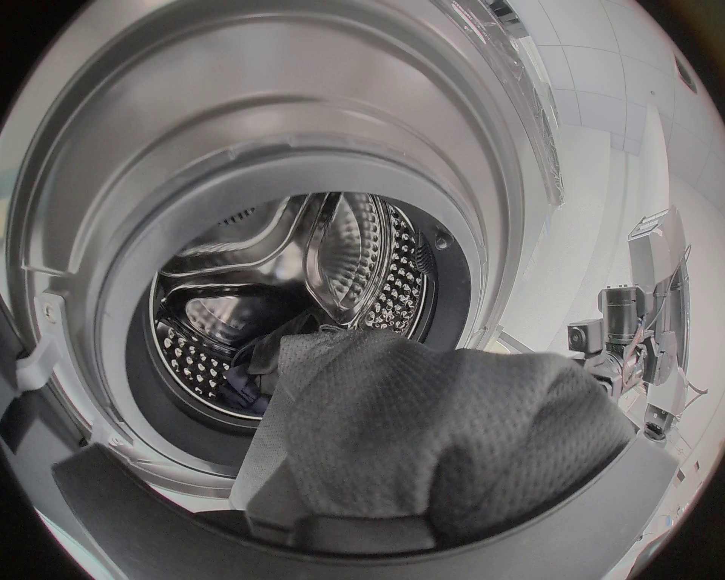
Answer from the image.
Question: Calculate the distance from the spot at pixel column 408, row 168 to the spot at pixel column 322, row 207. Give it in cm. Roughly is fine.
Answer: 30 centimetres.

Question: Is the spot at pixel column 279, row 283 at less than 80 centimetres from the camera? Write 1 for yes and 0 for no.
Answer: 1

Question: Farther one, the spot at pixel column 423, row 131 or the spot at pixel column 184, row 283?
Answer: The spot at pixel column 184, row 283.

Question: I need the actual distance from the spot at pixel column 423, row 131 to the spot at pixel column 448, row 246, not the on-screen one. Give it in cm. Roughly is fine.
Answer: 8 centimetres.

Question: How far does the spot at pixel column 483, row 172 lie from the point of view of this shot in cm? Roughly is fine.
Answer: 11 centimetres.

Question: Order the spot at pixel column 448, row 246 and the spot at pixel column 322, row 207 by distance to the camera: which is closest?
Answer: The spot at pixel column 448, row 246.

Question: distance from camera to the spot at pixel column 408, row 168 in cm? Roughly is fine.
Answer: 8 centimetres.

